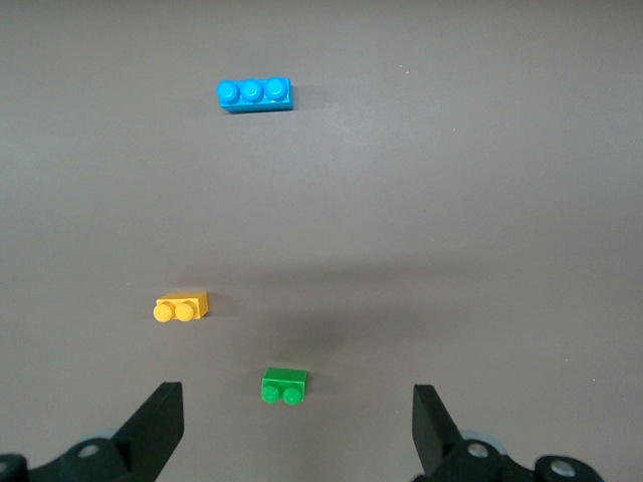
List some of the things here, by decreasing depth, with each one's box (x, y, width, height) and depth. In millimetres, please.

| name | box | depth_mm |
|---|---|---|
| green toy brick | [261, 368, 46, 37] | 568 |
| yellow toy brick | [154, 292, 55, 30] | 547 |
| blue toy brick | [217, 77, 76, 36] | 495 |

